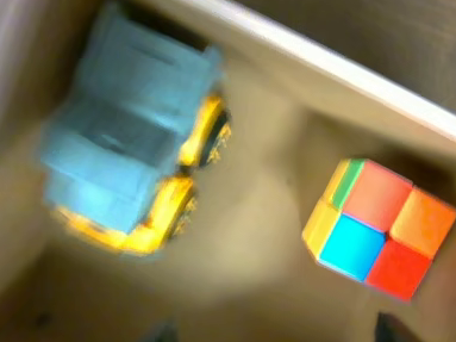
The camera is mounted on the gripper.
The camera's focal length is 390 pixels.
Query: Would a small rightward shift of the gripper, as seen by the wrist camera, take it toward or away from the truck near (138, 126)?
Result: Away from.
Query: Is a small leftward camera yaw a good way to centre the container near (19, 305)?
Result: Yes.
